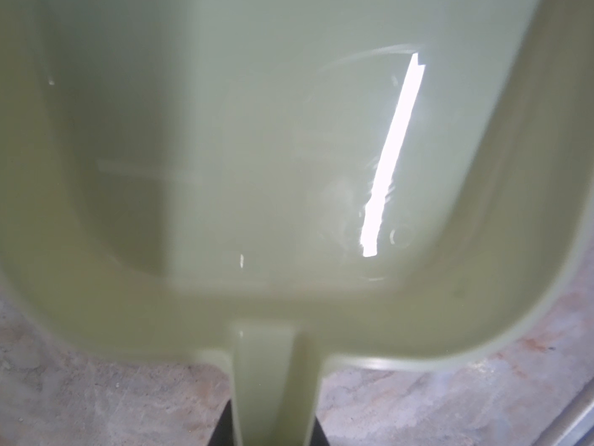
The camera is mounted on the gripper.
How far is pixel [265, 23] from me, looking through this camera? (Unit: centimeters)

about 7.1 centimeters

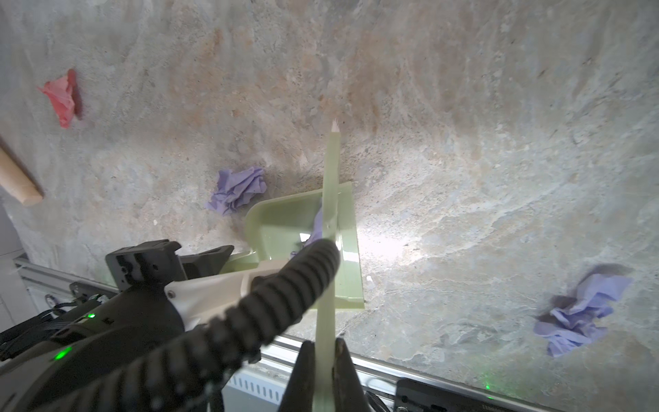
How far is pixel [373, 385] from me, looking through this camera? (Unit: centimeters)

about 28.6 centimeters

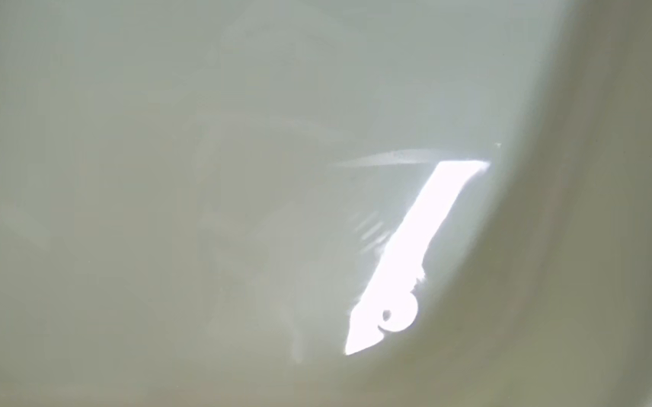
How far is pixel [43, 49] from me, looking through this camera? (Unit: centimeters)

about 8.1 centimeters

